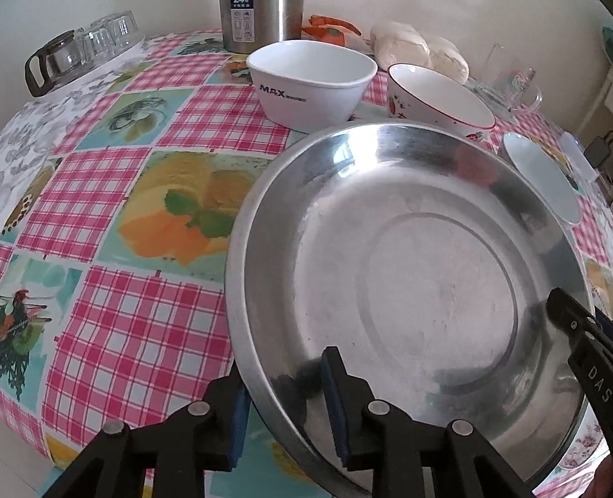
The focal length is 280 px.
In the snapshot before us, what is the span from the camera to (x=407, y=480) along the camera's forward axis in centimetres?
4.4

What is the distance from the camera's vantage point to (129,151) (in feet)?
0.74

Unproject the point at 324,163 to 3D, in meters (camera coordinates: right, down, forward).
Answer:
(0.011, -0.053, 0.169)

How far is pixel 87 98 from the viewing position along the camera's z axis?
0.963ft

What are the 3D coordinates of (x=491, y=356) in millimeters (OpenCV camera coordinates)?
(116, 62, 138)

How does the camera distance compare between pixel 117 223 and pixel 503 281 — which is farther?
pixel 117 223

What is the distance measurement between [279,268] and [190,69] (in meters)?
0.36

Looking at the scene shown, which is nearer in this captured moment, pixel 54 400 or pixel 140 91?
pixel 54 400

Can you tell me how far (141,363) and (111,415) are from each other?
0.128 feet

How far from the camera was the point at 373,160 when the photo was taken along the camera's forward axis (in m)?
0.18

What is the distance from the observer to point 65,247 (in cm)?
16.8

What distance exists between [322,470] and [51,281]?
0.23m

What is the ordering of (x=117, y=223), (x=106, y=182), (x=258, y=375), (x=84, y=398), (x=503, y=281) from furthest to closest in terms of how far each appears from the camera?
(x=106, y=182) → (x=117, y=223) → (x=503, y=281) → (x=84, y=398) → (x=258, y=375)

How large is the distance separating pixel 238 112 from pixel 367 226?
18.9cm

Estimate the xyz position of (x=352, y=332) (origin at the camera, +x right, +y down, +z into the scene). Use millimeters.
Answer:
(24, 42, 138)

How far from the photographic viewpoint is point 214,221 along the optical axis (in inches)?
7.51

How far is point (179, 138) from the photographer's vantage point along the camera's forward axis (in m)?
0.24

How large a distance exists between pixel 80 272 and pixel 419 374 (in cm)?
23.6

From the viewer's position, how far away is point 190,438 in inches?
2.20

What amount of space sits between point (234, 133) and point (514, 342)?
11.09 inches

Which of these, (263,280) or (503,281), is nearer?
(263,280)

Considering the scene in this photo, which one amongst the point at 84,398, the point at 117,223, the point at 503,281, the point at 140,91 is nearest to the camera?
the point at 84,398

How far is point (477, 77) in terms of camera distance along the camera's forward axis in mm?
433
